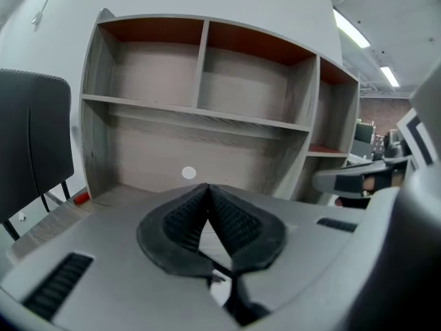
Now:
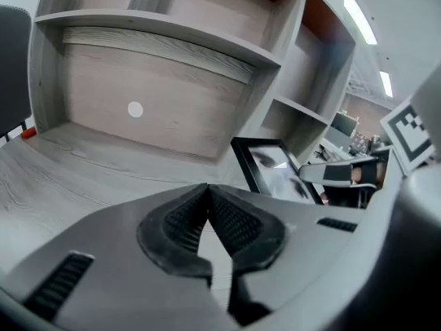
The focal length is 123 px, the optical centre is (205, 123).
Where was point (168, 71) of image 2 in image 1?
[216, 140]
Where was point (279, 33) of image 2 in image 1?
[302, 101]
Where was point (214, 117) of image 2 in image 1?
[255, 171]
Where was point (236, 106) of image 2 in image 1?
[272, 158]
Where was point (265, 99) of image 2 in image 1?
[299, 157]
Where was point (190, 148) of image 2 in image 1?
hidden
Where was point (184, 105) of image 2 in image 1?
[231, 165]
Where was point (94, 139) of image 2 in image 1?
hidden
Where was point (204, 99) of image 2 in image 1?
[246, 158]
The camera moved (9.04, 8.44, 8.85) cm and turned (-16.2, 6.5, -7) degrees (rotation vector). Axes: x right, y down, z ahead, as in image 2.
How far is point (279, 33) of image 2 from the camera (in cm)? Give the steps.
Same point in image 1: (302, 101)
Lens distortion: too large to triangulate
Depth ≈ 21.8 cm
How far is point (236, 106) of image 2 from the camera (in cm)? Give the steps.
Same point in image 1: (272, 158)
Lens distortion: too large to triangulate
Depth ≈ 36.7 cm
